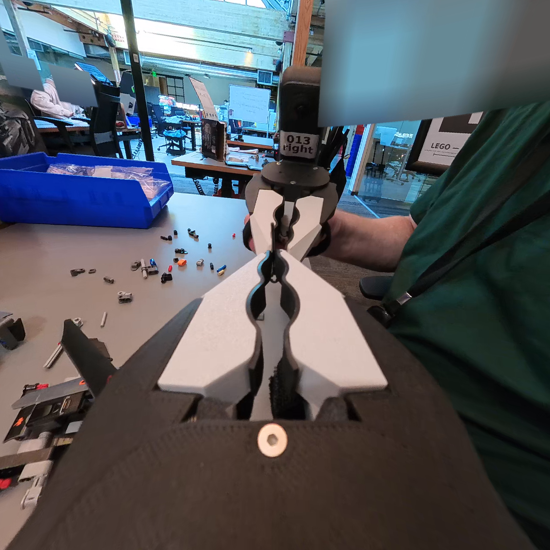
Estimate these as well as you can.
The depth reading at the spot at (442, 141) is 58.3 cm.
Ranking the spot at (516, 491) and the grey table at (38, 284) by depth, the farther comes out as the grey table at (38, 284).
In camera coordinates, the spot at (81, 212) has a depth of 46.6 cm.
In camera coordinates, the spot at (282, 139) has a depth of 24.7 cm.
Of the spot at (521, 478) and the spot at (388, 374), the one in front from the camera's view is the spot at (388, 374).
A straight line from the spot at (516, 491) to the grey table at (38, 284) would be 55.5 cm long.
